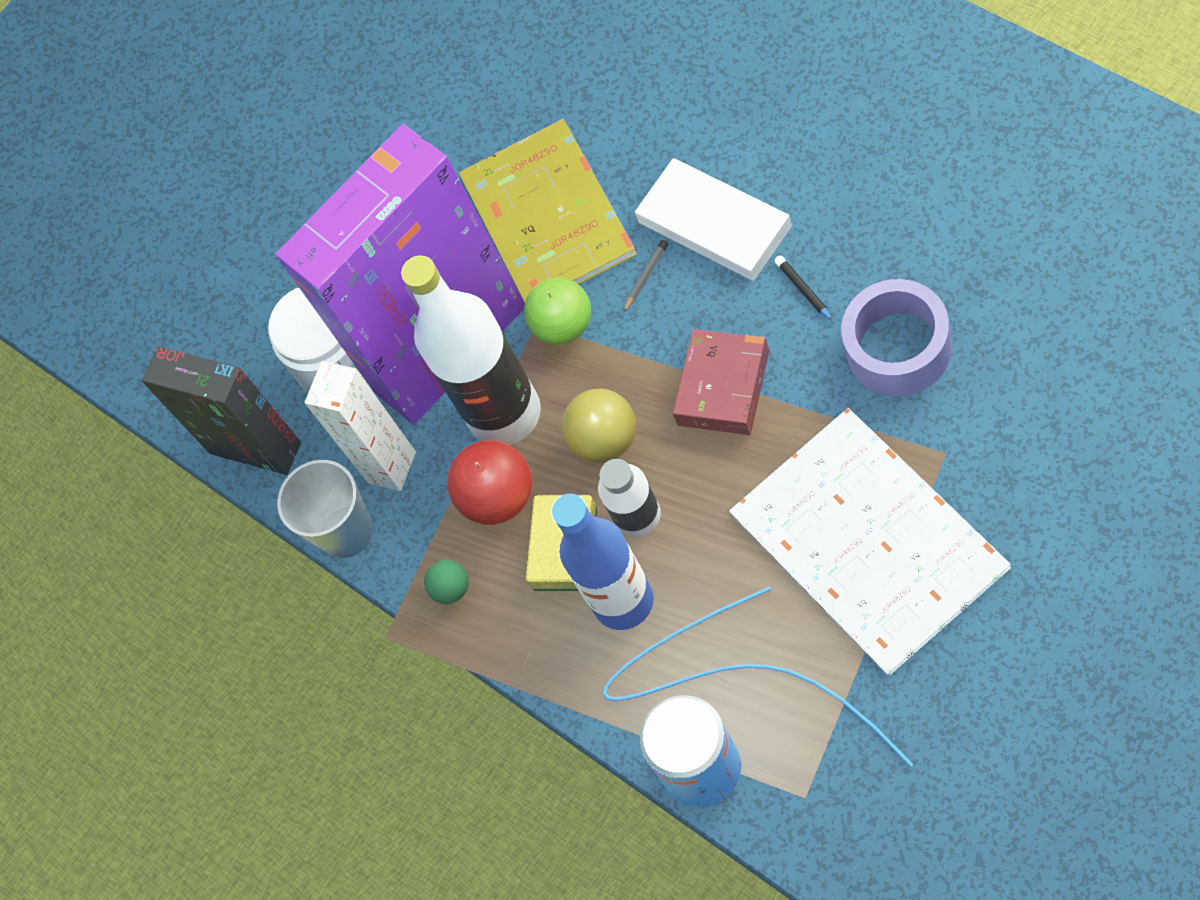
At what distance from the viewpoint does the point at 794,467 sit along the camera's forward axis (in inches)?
82.78

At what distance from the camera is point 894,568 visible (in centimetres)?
204.1

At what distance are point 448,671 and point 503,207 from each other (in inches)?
29.04

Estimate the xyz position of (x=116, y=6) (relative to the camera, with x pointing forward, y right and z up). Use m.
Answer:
(2.517, -0.551, 0.505)

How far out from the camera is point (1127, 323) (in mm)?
2101

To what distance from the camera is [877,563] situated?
204.7 centimetres

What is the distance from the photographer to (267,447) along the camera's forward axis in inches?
85.50

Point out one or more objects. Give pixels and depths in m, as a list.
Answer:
- pen (802, 286): 2.179 m
- bottle (628, 498): 2.049 m

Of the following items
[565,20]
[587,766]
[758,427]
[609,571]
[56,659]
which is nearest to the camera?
[609,571]

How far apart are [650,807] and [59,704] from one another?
805mm

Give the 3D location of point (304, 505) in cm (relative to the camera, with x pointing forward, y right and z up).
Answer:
(215.6, -28.8, -5.4)

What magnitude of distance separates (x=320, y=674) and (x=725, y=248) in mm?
929

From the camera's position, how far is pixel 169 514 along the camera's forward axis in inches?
116.70

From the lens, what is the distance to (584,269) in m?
2.235

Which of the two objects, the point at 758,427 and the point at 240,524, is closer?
the point at 758,427

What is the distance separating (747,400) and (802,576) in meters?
0.182

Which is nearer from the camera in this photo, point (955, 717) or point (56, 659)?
point (955, 717)

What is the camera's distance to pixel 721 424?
212.7 cm
